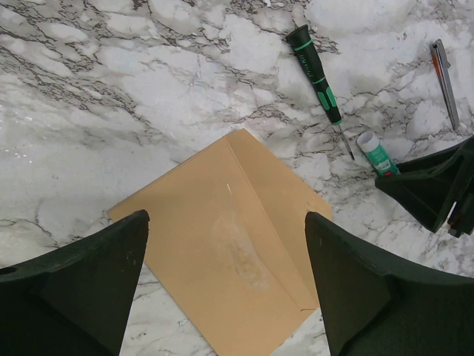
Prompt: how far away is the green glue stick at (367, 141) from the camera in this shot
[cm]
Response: 31.4 centimetres

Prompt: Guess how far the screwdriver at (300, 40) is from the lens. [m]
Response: 0.250 metres

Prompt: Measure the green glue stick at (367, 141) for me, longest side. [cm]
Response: 5.9 centimetres

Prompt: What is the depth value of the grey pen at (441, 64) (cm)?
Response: 35.6 centimetres

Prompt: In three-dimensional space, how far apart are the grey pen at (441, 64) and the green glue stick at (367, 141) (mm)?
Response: 156 millimetres

